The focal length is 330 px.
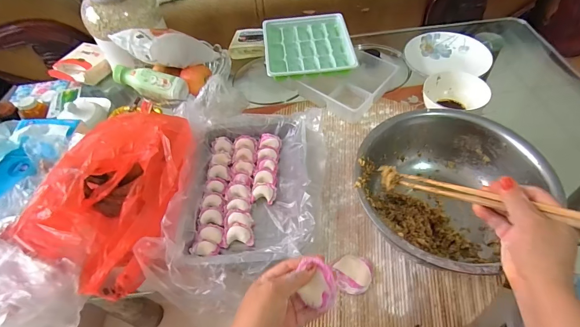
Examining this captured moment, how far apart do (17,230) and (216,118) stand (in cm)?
36.7

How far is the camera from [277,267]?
393mm

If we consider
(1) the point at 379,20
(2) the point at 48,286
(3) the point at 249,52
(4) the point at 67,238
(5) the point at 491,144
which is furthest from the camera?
(1) the point at 379,20

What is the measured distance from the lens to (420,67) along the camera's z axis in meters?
0.802

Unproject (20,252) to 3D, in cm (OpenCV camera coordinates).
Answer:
(-37.3, 12.3, 46.2)

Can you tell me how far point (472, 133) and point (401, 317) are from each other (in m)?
0.324

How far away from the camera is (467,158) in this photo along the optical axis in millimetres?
569

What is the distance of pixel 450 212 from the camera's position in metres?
0.544

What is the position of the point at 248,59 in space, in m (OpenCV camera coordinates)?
(-0.111, -0.282, 0.892)

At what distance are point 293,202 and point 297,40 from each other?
1.380 ft

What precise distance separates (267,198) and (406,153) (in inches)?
10.64

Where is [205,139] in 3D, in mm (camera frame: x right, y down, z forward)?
(-166, -46, 649)

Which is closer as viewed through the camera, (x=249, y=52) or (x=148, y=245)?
(x=148, y=245)

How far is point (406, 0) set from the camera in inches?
48.62

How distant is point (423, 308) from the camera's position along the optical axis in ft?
1.511

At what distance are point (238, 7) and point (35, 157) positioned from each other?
87.9 cm

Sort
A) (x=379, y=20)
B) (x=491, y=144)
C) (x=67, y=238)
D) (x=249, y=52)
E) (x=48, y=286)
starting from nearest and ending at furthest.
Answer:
(x=48, y=286), (x=67, y=238), (x=491, y=144), (x=249, y=52), (x=379, y=20)

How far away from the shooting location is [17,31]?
1338mm

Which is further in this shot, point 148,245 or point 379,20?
point 379,20

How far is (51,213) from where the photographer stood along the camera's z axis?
1.618 feet

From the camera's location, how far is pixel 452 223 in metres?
0.534

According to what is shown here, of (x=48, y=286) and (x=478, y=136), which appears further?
(x=478, y=136)

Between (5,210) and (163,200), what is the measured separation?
0.244 metres
